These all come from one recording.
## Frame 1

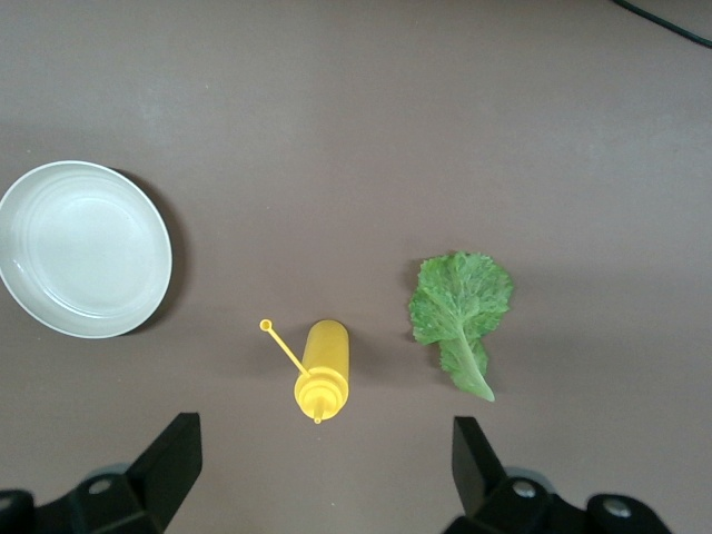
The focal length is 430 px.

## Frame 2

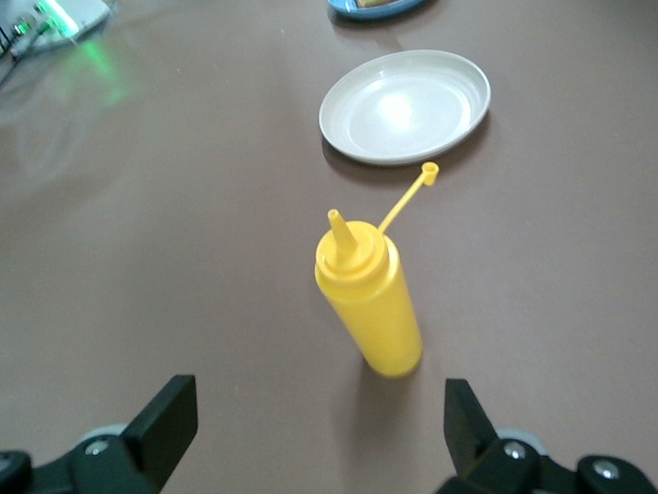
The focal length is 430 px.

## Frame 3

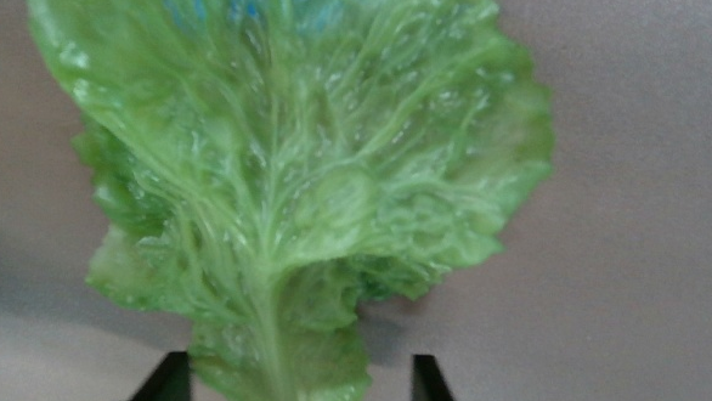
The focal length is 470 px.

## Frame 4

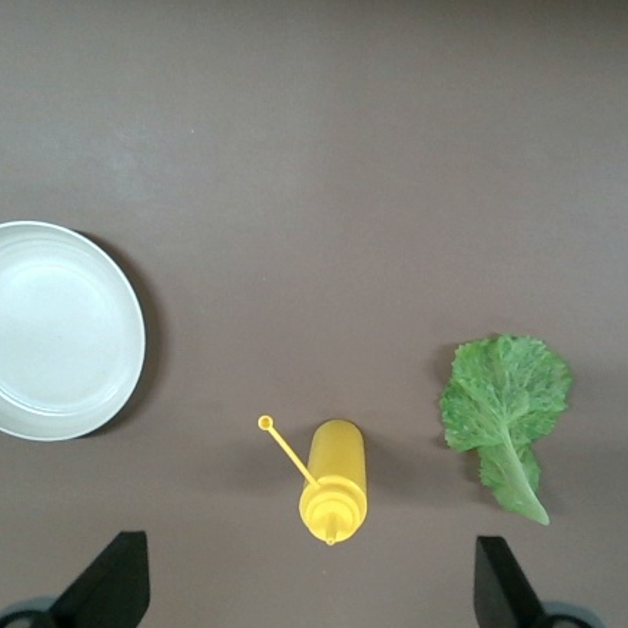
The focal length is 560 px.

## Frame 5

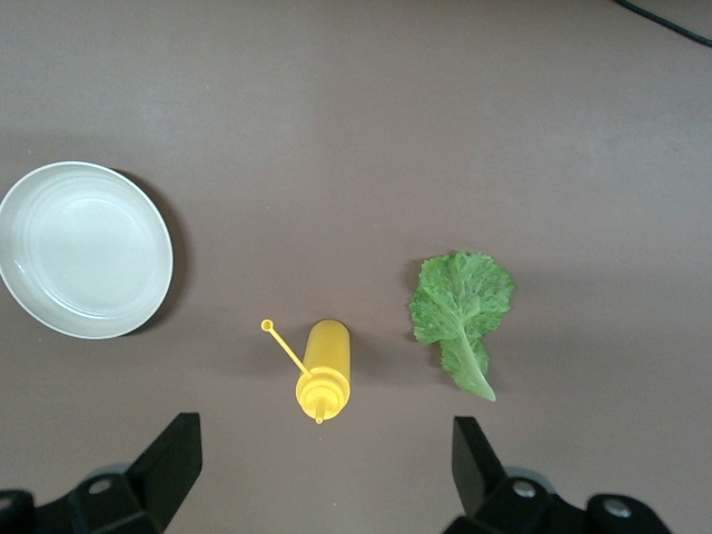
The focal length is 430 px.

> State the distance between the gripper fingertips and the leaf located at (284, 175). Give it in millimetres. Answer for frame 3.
87 millimeters
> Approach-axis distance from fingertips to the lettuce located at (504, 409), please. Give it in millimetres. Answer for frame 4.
327 millimeters
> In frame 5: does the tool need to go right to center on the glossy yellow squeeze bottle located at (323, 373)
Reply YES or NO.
NO
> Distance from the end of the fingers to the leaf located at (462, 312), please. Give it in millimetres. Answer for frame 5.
342 millimeters
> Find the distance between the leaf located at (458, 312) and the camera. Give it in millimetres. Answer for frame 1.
481 millimeters
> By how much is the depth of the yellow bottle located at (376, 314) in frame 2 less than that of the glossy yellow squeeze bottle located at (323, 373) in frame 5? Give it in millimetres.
141 millimeters
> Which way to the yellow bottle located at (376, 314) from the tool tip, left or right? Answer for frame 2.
right
